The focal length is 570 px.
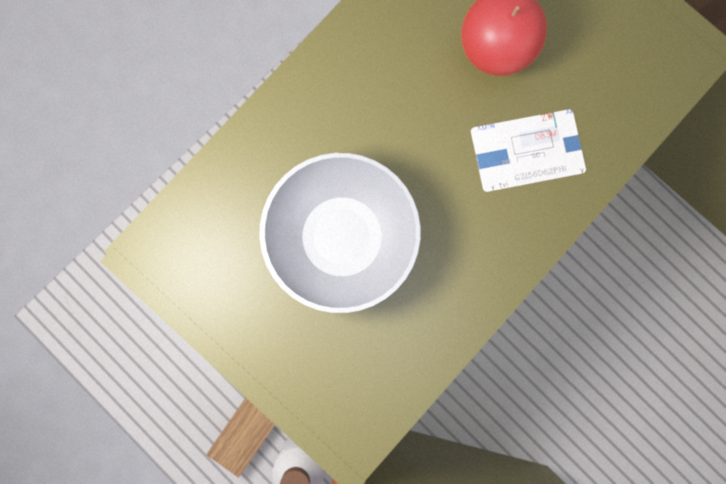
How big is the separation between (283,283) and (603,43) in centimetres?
33.2

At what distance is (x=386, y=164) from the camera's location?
1.531 feet

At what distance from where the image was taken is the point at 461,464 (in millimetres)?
594

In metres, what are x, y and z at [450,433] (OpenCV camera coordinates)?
(0.107, 0.234, 0.692)

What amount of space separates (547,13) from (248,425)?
20.86 inches

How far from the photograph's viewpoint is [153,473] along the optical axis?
148.0 centimetres

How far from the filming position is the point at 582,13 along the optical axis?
18.79 inches

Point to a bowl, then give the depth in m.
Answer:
(339, 232), 0.458 m

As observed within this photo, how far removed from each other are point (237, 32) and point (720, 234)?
4.275 ft

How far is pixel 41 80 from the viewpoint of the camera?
5.106 ft

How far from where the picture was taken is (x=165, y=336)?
2.292 ft

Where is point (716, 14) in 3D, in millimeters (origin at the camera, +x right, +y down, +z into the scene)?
(409, -263, 656)

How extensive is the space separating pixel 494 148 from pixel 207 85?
126.5cm

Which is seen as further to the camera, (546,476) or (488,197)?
(546,476)

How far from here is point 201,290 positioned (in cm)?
45.8

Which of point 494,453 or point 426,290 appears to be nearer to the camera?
point 426,290

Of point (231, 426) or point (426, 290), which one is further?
point (231, 426)

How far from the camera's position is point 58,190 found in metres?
1.534
